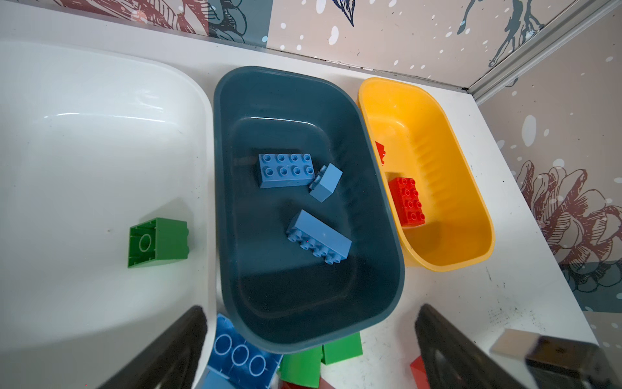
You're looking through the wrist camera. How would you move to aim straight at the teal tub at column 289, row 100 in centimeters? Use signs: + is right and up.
-2.2, 5.8

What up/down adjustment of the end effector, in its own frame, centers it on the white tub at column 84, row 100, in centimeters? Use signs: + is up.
6.6

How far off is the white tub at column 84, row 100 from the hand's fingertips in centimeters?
26.0

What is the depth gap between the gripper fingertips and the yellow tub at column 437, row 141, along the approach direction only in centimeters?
27.6

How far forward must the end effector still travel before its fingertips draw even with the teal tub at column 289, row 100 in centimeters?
22.6

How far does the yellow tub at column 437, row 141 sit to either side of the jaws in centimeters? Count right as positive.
20.6

